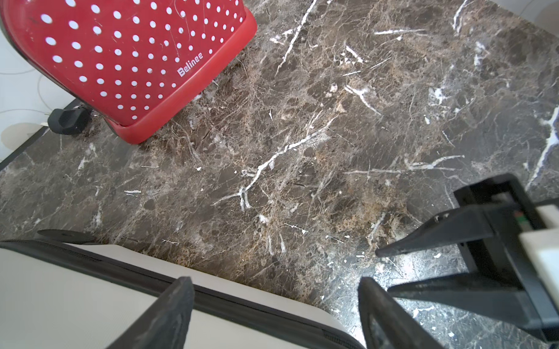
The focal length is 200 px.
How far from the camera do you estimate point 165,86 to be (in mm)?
281

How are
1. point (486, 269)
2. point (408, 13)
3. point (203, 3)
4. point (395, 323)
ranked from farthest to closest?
point (408, 13) > point (203, 3) > point (486, 269) > point (395, 323)

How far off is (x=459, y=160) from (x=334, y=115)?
0.186 m

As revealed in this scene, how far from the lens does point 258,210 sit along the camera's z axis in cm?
29.1

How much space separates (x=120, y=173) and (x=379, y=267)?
395 millimetres

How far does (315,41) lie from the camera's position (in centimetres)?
35.4

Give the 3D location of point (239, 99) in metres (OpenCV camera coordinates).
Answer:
(-0.066, -0.115, 0.333)

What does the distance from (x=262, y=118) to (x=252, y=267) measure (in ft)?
0.673

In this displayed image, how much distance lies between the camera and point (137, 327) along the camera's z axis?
0.212 ft

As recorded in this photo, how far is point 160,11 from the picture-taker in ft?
0.731

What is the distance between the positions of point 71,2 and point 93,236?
0.873 feet

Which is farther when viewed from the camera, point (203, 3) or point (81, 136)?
point (81, 136)

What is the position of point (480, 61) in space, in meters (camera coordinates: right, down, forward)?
(0.323, -0.171, 0.333)

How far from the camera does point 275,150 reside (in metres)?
0.311

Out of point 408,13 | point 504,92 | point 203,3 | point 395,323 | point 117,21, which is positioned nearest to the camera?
point 395,323

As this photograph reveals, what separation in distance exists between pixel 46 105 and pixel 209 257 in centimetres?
38.5

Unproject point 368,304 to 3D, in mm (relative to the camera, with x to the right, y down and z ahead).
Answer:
(37, 51, 86)

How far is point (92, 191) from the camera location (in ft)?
1.004

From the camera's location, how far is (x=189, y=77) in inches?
11.75

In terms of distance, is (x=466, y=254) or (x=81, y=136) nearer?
(x=466, y=254)

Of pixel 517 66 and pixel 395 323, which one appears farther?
pixel 517 66

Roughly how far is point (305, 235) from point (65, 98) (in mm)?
469

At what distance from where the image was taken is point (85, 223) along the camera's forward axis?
29.5 cm
